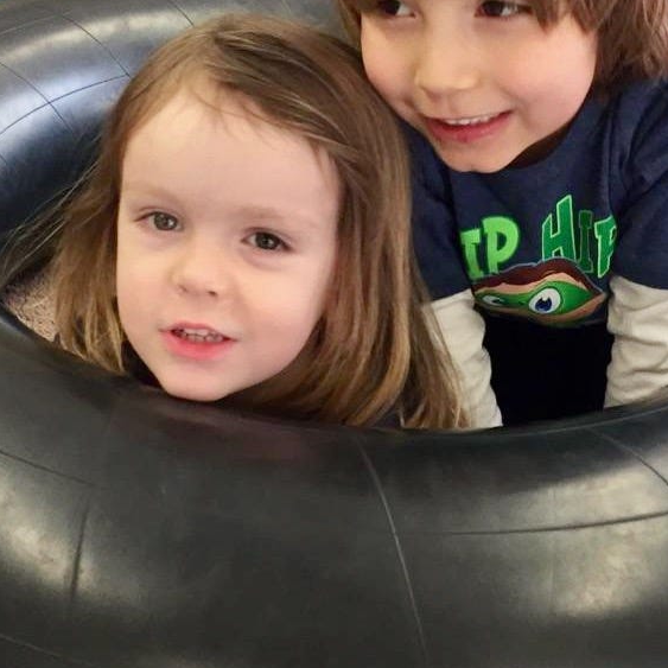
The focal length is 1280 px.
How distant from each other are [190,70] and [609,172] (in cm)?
33

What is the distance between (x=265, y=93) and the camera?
808 millimetres

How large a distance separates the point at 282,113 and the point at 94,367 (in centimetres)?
20

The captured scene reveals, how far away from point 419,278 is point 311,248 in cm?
18

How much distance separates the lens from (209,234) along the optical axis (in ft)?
2.63

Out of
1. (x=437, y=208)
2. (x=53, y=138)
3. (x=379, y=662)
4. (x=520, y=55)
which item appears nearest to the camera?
(x=379, y=662)

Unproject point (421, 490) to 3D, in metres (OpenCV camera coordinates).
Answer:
(0.05, 0.08, 0.68)

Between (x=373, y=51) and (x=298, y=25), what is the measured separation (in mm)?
74

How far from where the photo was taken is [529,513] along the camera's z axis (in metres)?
0.67

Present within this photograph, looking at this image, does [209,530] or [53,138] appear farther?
[53,138]

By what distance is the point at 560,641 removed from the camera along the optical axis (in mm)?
622

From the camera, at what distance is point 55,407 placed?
0.73 metres

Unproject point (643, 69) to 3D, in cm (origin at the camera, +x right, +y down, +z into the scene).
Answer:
(22, -19, 90)

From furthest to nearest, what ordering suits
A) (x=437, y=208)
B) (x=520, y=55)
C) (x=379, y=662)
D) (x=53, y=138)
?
(x=53, y=138) > (x=437, y=208) > (x=520, y=55) > (x=379, y=662)

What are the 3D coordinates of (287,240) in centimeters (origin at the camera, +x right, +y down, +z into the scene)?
(-3, -6, 82)

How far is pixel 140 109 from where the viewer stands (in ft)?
2.80

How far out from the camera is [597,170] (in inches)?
37.6

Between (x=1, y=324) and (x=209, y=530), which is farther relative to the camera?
(x=1, y=324)

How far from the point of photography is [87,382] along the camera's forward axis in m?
0.76

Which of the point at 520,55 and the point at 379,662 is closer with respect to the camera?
the point at 379,662

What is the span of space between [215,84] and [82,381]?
0.68 feet

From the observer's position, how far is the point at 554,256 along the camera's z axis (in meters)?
1.02

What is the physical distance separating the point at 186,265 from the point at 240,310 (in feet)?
0.15
